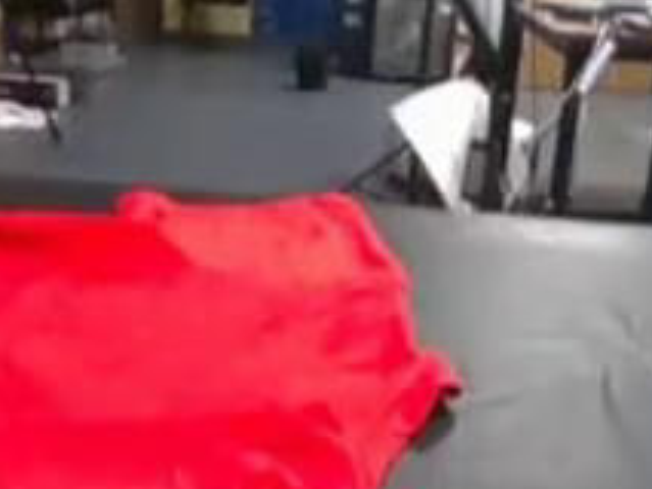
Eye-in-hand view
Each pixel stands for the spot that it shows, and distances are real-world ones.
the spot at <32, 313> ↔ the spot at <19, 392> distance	8 centimetres.
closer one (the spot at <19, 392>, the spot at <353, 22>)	The spot at <19, 392>.
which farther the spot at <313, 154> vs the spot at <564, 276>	The spot at <313, 154>.
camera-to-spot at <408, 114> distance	329 centimetres.
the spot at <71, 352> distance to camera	39 centimetres.
